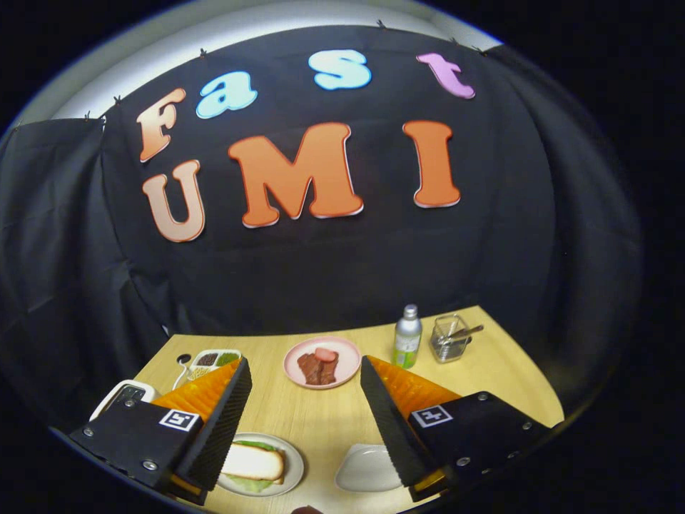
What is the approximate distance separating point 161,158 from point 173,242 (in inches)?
15.65

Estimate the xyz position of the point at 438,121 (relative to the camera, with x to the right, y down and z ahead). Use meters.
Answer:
(0.301, -0.450, 0.535)

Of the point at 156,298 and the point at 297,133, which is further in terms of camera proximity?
the point at 156,298

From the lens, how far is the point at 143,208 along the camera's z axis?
2.304 feet

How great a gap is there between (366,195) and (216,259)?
55.9 centimetres

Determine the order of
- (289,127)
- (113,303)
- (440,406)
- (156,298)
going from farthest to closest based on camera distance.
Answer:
(156,298) → (113,303) → (289,127) → (440,406)

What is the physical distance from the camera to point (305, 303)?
761mm

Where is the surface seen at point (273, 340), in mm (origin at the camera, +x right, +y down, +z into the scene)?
(-213, 308, 680)

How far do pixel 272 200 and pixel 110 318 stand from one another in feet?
3.152

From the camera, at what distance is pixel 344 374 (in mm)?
500

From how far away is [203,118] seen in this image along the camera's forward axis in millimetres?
561

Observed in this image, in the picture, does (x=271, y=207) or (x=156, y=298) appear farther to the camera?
(x=156, y=298)

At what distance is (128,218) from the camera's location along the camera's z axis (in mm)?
716

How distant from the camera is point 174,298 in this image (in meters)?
0.922

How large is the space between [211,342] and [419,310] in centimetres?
73.2

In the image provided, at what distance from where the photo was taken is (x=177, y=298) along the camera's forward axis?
0.904 metres

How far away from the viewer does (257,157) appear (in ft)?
1.974

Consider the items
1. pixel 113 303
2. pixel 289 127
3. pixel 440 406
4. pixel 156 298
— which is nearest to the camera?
pixel 440 406

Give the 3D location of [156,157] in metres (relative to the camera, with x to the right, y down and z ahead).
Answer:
(-0.702, -0.471, 0.622)

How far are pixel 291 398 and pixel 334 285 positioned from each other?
0.405 metres

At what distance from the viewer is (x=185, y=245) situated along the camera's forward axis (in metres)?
0.735

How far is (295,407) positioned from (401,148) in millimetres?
790
